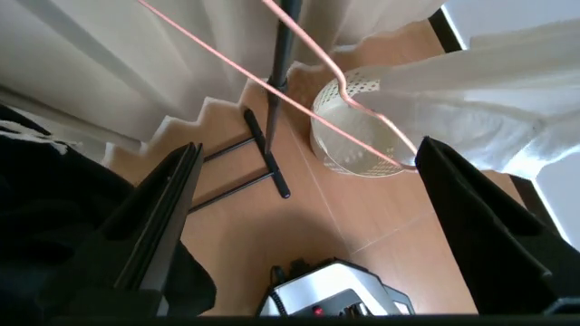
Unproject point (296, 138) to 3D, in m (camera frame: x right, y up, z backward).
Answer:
(0.043, 0.100, -1.236)

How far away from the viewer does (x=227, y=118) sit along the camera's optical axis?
4.006ft

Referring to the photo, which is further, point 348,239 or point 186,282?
point 348,239

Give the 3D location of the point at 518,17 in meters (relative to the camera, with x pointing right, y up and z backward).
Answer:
(0.807, 0.501, -1.014)

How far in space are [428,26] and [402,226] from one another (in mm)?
949

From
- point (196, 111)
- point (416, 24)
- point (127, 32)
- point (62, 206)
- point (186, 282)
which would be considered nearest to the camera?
point (62, 206)

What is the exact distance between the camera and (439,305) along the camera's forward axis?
1210mm

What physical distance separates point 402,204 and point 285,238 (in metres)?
0.521

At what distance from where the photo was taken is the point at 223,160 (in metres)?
1.195

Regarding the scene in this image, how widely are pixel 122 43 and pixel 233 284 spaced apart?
91.2 centimetres

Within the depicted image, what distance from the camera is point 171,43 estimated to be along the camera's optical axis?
0.703 m

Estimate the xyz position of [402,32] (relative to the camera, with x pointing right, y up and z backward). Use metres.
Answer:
(0.547, 0.610, -1.377)

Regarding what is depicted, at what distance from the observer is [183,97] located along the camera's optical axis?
3.204ft

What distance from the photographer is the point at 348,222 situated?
1213 millimetres

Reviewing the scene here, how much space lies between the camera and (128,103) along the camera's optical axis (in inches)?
33.80

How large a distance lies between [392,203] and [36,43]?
1210mm

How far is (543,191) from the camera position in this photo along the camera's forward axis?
1.224 m

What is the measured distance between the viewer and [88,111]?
0.742 meters

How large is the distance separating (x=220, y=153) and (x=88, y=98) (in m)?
0.545

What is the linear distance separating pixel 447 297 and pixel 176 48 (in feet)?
4.459

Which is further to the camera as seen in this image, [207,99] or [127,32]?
[207,99]

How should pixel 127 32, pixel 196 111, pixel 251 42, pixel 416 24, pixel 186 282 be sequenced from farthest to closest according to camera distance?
1. pixel 416 24
2. pixel 196 111
3. pixel 251 42
4. pixel 127 32
5. pixel 186 282

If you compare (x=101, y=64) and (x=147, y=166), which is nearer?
(x=101, y=64)
